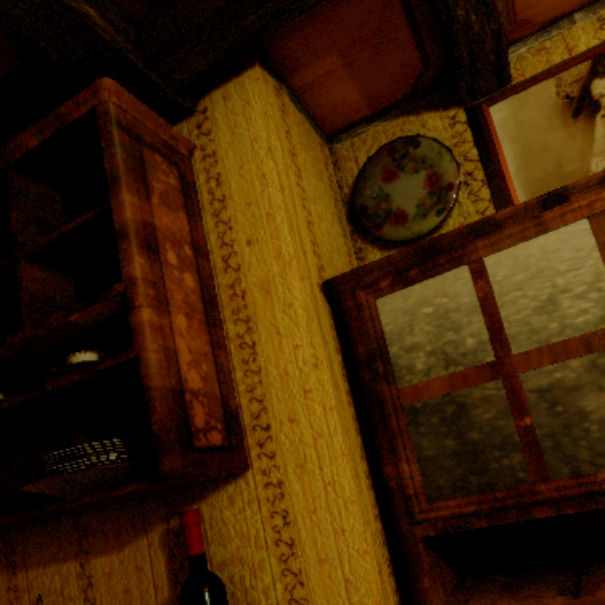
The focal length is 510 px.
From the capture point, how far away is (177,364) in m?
1.15

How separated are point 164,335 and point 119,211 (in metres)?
0.30

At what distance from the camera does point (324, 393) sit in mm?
1216

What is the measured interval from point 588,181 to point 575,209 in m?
0.07

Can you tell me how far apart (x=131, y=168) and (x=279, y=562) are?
100 centimetres

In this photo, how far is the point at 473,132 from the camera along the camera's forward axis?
1.80 m

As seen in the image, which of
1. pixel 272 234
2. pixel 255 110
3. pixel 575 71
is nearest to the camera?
pixel 272 234

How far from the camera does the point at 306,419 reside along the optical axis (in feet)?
4.00

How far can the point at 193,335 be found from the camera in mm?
1253

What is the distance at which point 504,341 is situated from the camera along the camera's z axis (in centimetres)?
114

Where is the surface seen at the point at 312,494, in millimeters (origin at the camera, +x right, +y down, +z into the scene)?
(25, 459, 1166)

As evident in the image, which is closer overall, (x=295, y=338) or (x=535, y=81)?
(x=295, y=338)

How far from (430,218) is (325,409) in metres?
0.86

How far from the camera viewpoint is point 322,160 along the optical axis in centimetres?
186

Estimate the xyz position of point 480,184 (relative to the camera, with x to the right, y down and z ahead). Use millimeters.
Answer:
(581, -371, 1755)

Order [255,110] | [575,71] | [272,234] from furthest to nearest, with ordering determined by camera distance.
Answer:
[575,71]
[255,110]
[272,234]

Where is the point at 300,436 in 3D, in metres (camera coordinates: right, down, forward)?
(-0.01, 0.33, 1.22)

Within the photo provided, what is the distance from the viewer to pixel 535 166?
1.68m

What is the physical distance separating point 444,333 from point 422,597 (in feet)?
2.03

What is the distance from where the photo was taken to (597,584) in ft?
3.42

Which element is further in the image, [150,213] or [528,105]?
[528,105]

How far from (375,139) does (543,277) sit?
3.33ft

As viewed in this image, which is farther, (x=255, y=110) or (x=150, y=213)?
(x=255, y=110)
